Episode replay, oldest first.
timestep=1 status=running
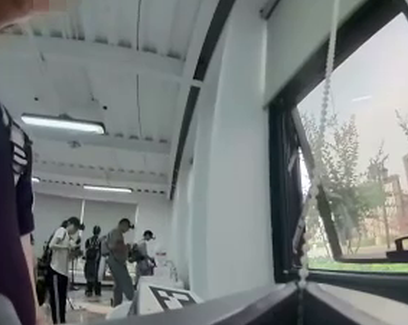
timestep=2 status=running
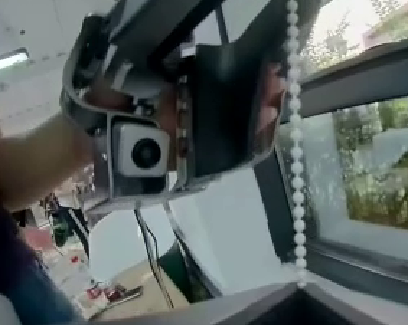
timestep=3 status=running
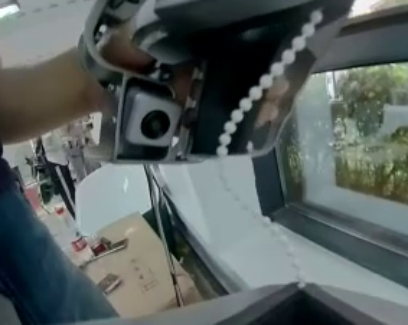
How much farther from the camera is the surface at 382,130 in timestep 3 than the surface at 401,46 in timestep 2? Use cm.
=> 28.0
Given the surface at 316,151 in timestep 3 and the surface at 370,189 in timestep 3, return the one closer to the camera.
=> surface at 370,189 in timestep 3
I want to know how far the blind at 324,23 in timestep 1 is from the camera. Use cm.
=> 59.9
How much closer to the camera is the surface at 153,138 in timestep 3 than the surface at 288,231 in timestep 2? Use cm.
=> 69.2
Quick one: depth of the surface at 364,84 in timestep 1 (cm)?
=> 57.1
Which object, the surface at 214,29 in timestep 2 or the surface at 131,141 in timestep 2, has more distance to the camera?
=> surface at 214,29 in timestep 2
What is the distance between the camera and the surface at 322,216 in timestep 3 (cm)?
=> 75.6
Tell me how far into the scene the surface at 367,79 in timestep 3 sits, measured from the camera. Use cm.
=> 53.3
